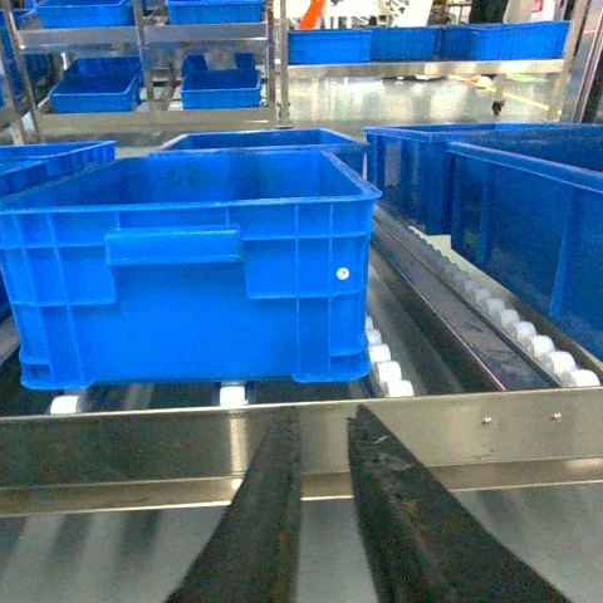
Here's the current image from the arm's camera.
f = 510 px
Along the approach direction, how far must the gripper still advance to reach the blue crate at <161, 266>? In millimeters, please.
286 mm.
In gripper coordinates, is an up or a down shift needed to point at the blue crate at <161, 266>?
Down.
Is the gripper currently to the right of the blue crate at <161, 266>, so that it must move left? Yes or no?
Yes.
